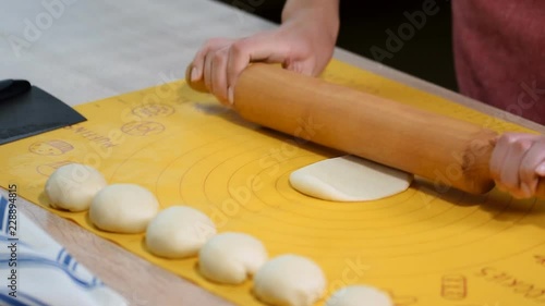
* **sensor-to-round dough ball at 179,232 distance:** 1.1 m
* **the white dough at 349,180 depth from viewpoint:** 1.3 m
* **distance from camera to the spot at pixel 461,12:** 1.6 m
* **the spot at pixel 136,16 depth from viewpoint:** 1.8 m
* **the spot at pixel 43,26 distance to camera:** 1.7 m
